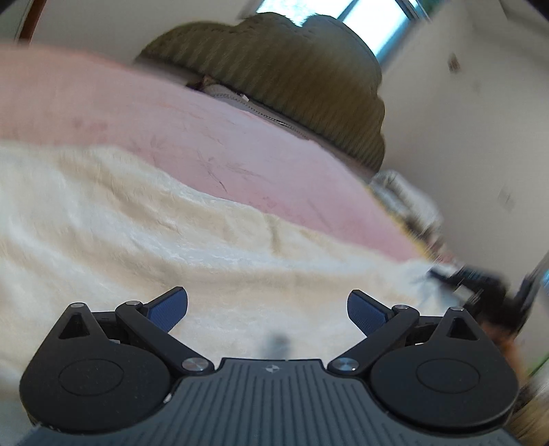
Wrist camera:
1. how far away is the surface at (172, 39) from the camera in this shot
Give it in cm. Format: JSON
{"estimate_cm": 93.7}
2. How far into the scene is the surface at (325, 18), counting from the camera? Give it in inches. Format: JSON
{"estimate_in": 43.8}
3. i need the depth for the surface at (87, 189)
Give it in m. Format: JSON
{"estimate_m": 0.143}
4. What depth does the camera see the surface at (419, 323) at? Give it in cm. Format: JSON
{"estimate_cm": 8.1}
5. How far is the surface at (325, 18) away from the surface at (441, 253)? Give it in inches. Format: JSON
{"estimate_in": 58.0}
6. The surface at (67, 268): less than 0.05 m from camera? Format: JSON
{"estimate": false}
